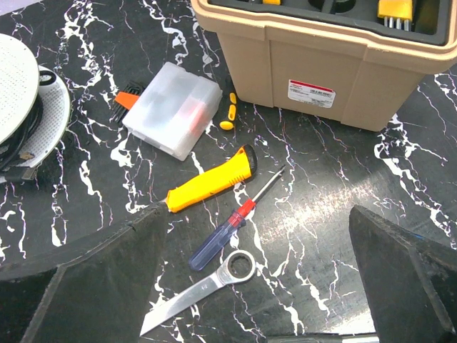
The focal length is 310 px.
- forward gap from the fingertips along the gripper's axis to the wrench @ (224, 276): 5.1 cm.
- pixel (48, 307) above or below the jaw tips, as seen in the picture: Below.
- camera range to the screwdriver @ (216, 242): 35.7 cm.
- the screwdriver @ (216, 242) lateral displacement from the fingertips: 5.1 cm left.
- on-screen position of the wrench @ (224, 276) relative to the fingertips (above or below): Below.
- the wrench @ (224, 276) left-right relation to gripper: Left.
